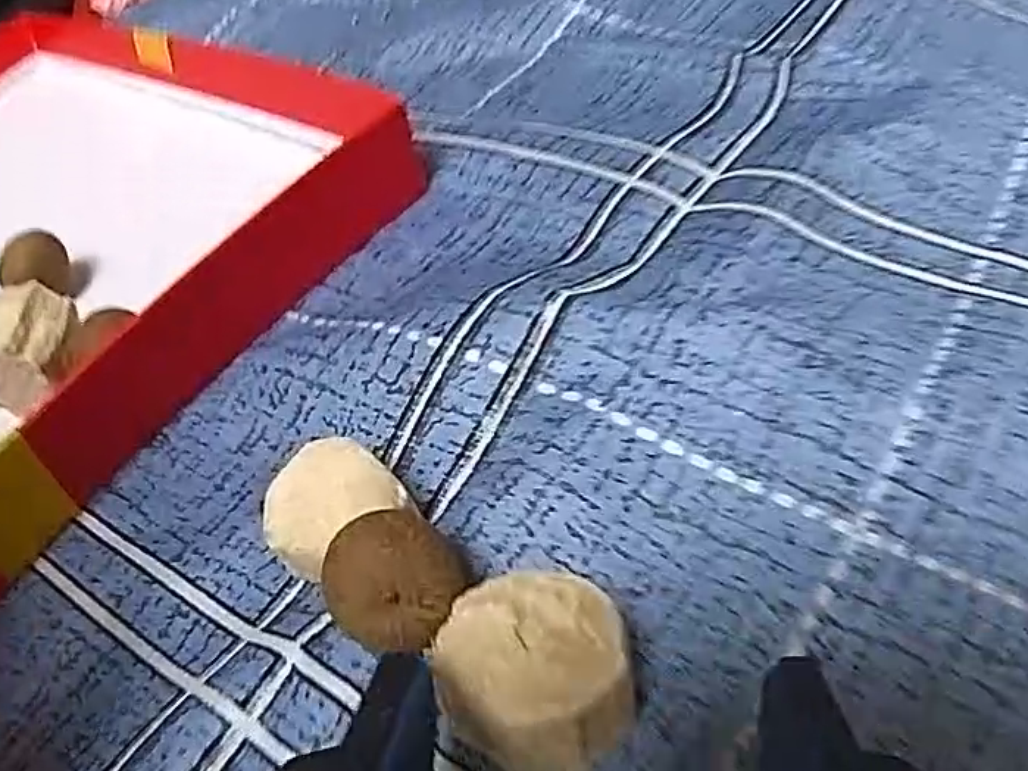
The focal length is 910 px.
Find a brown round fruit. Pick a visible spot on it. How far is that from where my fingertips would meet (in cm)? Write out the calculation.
Where the fingertips would meet: pixel (601, 695), depth ≈ 12.9 cm
Brown round fruit: pixel (393, 577), depth ≈ 13.4 cm
Forward = object depth - fingertip depth = 13.4 - 12.9 = 0.5 cm
Right of the fingertips ≈ -3.1 cm
Down from the fingertips ≈ -1.6 cm
Straight-line distance = sqrt(forward^2 + right^2 + down^2) = sqrt(0.5^2 + (-3.1)^2 + (-1.6)^2) = 3.5 cm
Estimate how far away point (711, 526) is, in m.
0.157
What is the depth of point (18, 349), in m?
0.178
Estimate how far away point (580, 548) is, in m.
0.157
